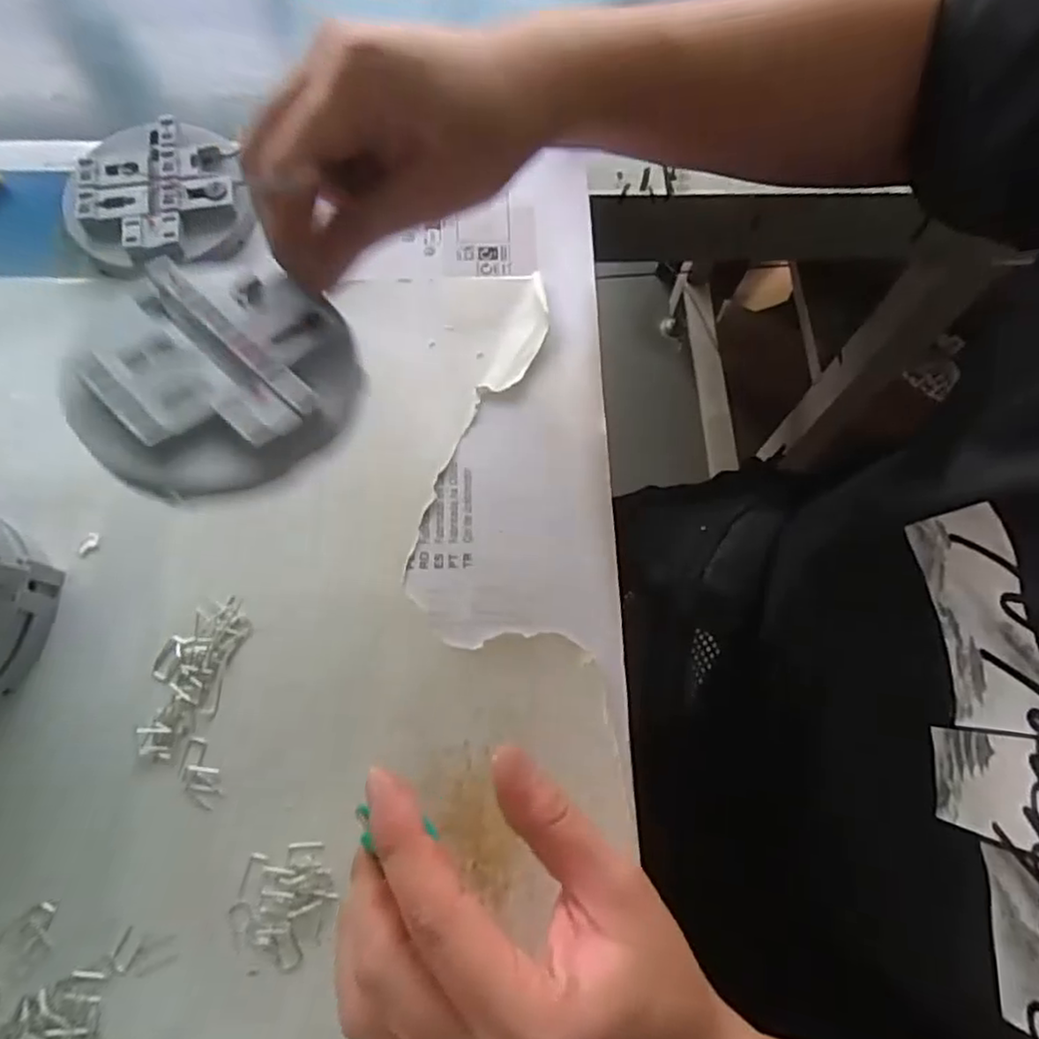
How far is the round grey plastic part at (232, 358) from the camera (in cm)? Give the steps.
Opposite edges: (62, 379), (364, 377)
Physical size ~ 11.1 cm
Apparent size = sqrt((364 - 62)**2 + (379 - 377)**2) = 302 px
Focal length ~ 670 px
Depth = focal length * physical size / apparent size = 670 * 11.1 / 302 = 24.6 cm
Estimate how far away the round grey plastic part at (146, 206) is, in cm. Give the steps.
Opposite edges: (61, 203), (251, 204)
Physical size ~ 11.0 cm
Apparent size = sqrt((251 - 61)**2 + (204 - 203)**2) = 190 px
Depth = focal length * physical size / apparent size = 670 * 11.0 / 190 = 38.8 cm
